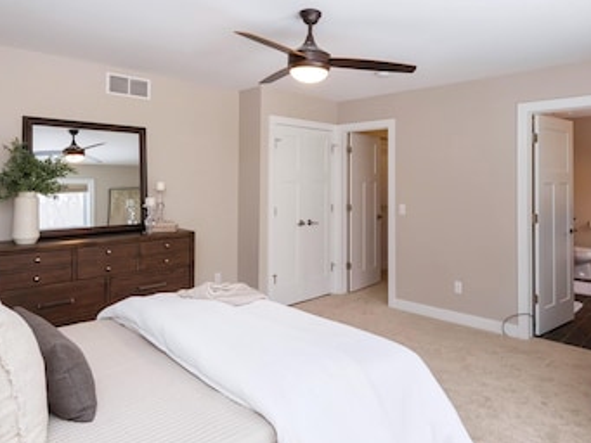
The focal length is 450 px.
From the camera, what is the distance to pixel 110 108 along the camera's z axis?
13.3 feet

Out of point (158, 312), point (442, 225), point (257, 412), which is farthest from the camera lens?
point (442, 225)

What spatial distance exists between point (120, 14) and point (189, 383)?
218cm

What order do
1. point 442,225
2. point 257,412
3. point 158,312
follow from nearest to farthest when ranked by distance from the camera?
point 257,412, point 158,312, point 442,225

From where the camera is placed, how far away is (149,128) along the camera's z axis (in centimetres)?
431

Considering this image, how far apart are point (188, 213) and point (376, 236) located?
2564mm

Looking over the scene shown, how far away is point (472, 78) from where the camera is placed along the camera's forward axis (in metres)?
4.04

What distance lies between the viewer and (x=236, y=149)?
4977 mm

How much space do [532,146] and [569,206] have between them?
98 centimetres

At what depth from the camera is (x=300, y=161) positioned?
16.6 ft

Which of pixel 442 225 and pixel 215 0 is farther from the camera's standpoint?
pixel 442 225

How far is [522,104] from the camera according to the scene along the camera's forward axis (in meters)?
3.78

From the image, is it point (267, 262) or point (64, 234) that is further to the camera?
point (267, 262)

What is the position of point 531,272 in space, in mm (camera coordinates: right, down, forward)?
(2101, 440, 3916)

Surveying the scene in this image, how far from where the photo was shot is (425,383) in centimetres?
193

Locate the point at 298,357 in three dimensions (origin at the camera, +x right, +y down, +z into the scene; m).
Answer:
(0.02, 0.51, 1.82)

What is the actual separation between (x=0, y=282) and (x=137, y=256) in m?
0.92

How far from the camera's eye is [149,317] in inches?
88.9

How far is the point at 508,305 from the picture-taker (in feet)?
13.2

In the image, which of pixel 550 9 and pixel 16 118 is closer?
pixel 550 9

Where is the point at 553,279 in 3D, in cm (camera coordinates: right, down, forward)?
(242, 53, 411)

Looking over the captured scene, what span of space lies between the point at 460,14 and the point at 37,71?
3209 mm

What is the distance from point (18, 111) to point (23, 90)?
17 cm
